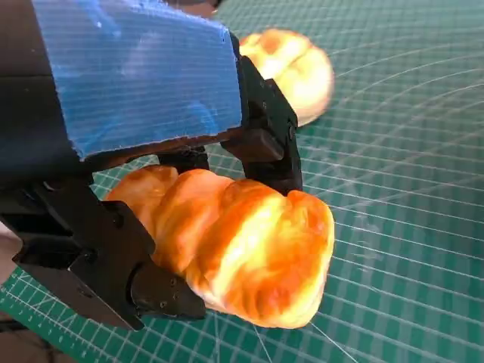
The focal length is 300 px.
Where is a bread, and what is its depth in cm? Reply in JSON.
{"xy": [283, 56], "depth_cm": 18.8}
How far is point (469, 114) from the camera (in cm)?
18.0
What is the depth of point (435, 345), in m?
0.122
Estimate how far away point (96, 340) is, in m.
0.159
